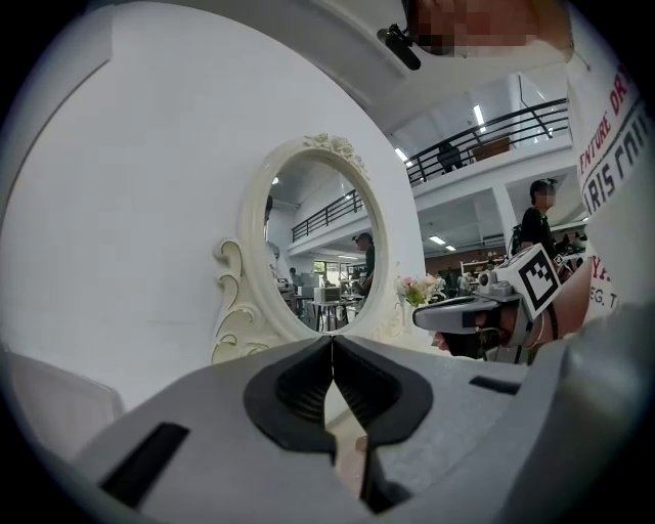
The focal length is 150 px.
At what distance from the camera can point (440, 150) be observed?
257.1 cm

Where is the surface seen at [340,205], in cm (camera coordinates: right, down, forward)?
(4.4, -20.8, 55.5)

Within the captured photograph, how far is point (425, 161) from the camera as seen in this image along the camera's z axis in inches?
110.36

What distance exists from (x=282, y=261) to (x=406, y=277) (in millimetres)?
584

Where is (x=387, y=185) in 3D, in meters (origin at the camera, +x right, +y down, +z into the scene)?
(0.316, -0.404, 0.752)

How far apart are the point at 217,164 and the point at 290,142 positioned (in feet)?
0.676

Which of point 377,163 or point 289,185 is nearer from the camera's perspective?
point 289,185

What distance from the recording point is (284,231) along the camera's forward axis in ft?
1.225

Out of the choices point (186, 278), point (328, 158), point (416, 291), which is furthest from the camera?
point (416, 291)

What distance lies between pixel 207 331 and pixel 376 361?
11.85 inches

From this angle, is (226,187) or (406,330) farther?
(406,330)

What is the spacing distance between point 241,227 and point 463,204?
3795 mm

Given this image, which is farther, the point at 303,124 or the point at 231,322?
the point at 303,124

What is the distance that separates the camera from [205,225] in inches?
9.85

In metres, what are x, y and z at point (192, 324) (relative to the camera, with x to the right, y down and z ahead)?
(-0.246, 0.117, 0.216)

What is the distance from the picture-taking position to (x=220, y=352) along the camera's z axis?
22.1 centimetres

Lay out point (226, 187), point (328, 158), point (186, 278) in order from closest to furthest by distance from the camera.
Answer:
point (186, 278) < point (226, 187) < point (328, 158)

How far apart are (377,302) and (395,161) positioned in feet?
3.532

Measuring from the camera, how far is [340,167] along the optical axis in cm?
52.5

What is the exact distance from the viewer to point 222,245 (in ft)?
0.825

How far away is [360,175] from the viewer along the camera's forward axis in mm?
550

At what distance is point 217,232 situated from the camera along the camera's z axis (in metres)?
0.261

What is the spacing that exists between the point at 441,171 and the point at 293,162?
3.854 metres
